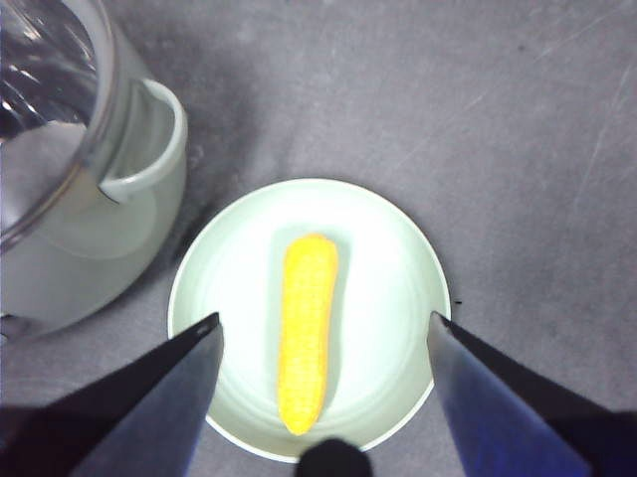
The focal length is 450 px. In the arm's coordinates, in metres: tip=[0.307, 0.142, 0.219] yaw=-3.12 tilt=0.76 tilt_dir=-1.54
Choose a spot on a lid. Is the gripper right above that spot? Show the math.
Lid: pixel (50, 74)
Spot straight below the gripper: (325, 377)
Error right in the image ≈ -0.212 m
Error up in the image ≈ 0.218 m
Image right, in the arm's axes = (cos(yaw), sin(yaw)) = (cos(-3.12), sin(-3.12)) = (-1.000, -0.022)
Image up, in the arm's axes = (-sin(yaw), cos(yaw)) = (0.022, -1.000)
Move = error right × image right + error up × image up = -0.212 × (-1.000, -0.022) + 0.218 × (0.022, -1.000) = (0.217, -0.213) m
Goal = tip + move = (0.307, 0.142) + (0.217, -0.213) = (0.524, -0.071) m
Distance to move = √(0.217² + (-0.213)²) = 0.304 m
Lined up (within 0.02 m)? 0.304 ≥ 0.02, so no
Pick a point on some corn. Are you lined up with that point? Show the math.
Corn: pixel (311, 265)
Spot straight below the gripper: (325, 377)
Error right in the image ≈ -0.011 m
Error up in the image ≈ 0.074 m
Image right, in the arm's axes = (cos(yaw), sin(yaw)) = (cos(-3.12), sin(-3.12)) = (-1.000, -0.022)
Image up, in the arm's axes = (-sin(yaw), cos(yaw)) = (0.022, -1.000)
Move = error right × image right + error up × image up = -0.011 × (-1.000, -0.022) + 0.074 × (0.022, -1.000) = (0.013, -0.074) m
Goal = tip + move = (0.307, 0.142) + (0.013, -0.074) = (0.320, 0.068) m
Distance to move = √(0.013² + (-0.074)²) = 0.075 m
Lined up (within 0.02 m)? 0.075 ≥ 0.02, so no
